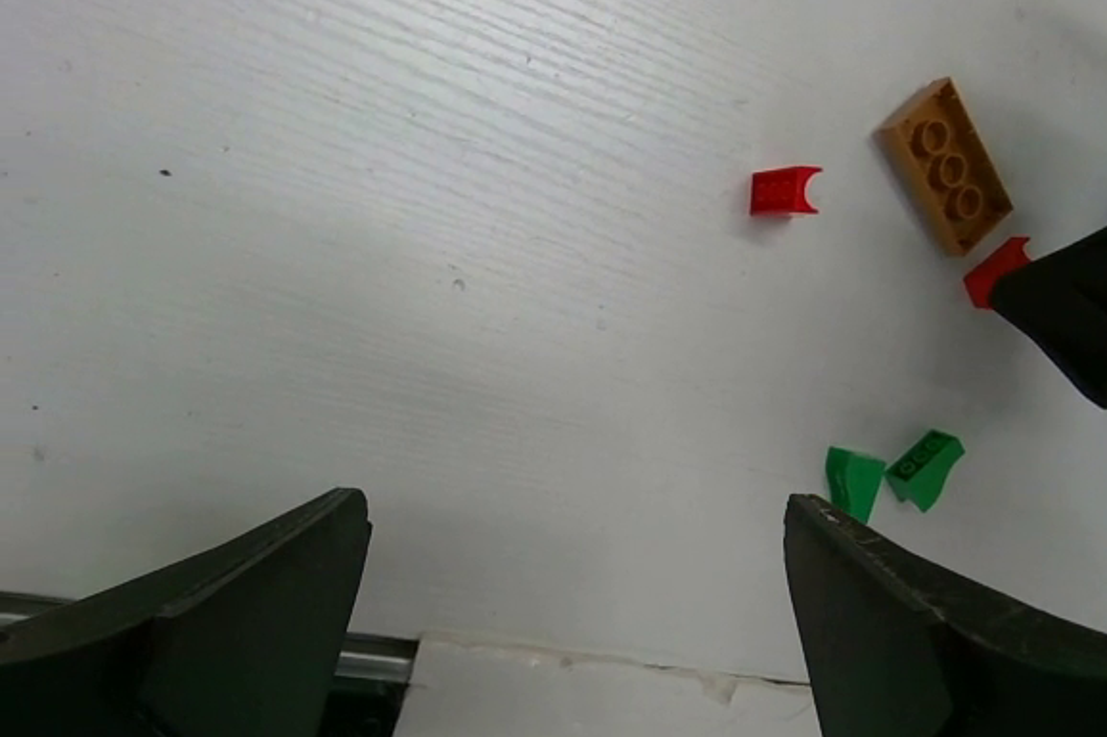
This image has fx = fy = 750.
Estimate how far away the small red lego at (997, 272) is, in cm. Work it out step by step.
Actual span ~ 3.4 cm
Endpoints: (972, 298), (1027, 242)
Span in pixels = sqrt((1027 - 972)**2 + (298 - 242)**2) = 78 px
Distance from the camera = focal length * actual span / span in pixels = 750 * 3.4 / 78 = 32.7 cm
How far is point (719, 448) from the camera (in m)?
0.308
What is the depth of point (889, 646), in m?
0.095
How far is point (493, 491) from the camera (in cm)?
28.1
